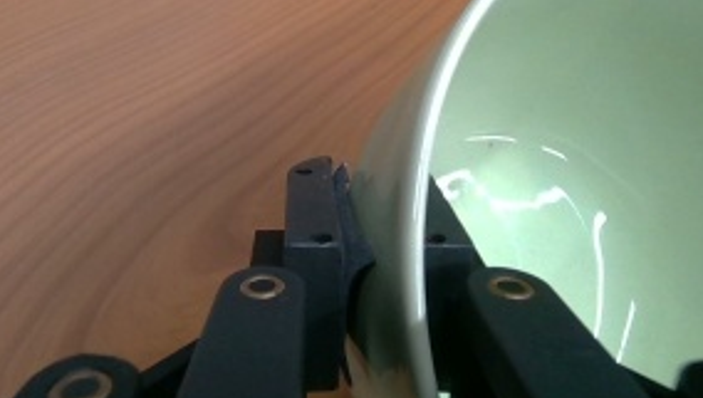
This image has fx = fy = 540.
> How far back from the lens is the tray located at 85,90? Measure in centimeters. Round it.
16 centimeters or so.
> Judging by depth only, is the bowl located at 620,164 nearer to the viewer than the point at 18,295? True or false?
false
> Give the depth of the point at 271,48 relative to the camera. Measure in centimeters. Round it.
The depth is 19 centimeters.
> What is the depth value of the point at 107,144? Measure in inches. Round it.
6 inches from the camera.
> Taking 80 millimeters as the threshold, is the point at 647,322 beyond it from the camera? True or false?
true
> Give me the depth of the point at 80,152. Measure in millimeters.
151 millimeters or so.
